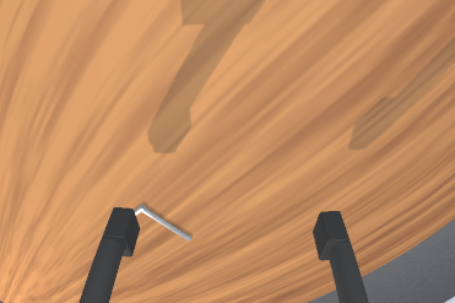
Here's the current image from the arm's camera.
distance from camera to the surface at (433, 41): 83mm
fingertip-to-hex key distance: 51mm
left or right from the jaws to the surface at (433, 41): right
